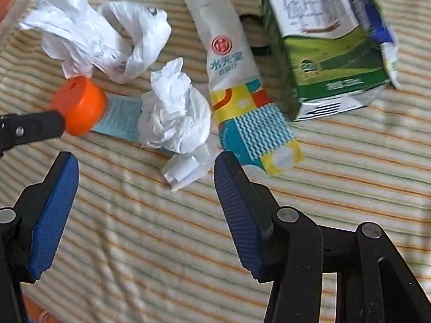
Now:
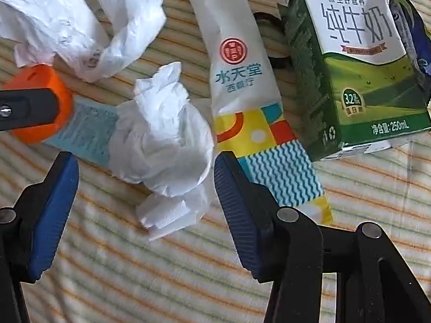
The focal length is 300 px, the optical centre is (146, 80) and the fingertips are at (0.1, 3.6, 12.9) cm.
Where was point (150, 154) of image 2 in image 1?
[166, 124]
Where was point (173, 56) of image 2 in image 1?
[181, 56]
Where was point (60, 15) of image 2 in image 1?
[93, 37]
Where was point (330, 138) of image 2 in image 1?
[295, 97]
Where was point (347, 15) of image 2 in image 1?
[307, 4]
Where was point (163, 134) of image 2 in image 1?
[174, 108]
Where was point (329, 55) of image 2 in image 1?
[288, 37]
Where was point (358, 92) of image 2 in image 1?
[315, 61]
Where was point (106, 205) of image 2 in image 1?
[138, 170]
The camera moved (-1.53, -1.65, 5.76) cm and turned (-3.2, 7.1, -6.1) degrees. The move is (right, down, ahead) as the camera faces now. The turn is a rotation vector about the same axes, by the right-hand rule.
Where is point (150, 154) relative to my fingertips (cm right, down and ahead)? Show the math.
Match in image 1: (166, 124)
Lens distortion: small
Without the rotation = (166, 124) rotated by (3.2, -7.1, 6.1) degrees = (125, 107)
Parallax in y = 107 - 154 = -47 px
Pixels from centre = 107 - 80 = 27 px
Depth = (focal length · move down - pixels from centre · move ahead) / parallax = (300 · (-1.65) - 27 · 5.76) / (-47) = (-495 - 155.52) / (-47) = -650.52 / (-47) = 13.8 cm
Right of the camera = (x - centre x) · depth / focal length = (150 - 146) · 13.8 / 300 = 0.2 cm
Down from the camera = (y - centre y) · depth / focal length = (154 - 80) · 13.8 / 300 = 3.4 cm
From the fingertips = (right, down, depth) - fingertips = (0.2, 3.4, 13.8) - (0.1, 3.6, 12.9) = (0.1, -0.2, 0.9) cm
Is that point where the fingertips would close? maybe
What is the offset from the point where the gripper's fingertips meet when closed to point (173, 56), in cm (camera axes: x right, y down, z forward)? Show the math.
Match in image 1: (181, 56)
Lens distortion: small
Without the rotation = (181, 56) rotated by (3.2, -7.1, 6.1) degrees = (147, 41)
Parallax in x = 147 - 173 = -26 px
Pixels from centre = 147 - 146 = 1 px
Depth = (focal length · move right - pixels from centre · move ahead) / parallax = (300 · (-1.53) - 1 · 5.76) / (-26) = (-459 - 5.76) / (-26) = -464.76 / (-26) = 17.9 cm
Right of the camera = (x - centre x) · depth / focal length = (173 - 146) · 17.9 / 300 = 1.6 cm
Down from the camera = (y - centre y) · depth / focal length = (56 - 80) · 17.9 / 300 = -1.4 cm
From the fingertips = (right, down, depth) - fingertips = (1.6, -1.4, 17.9) - (0.1, 3.6, 12.9) = (1.5, -5.0, 5.0) cm
Is that point where the fingertips would close? no
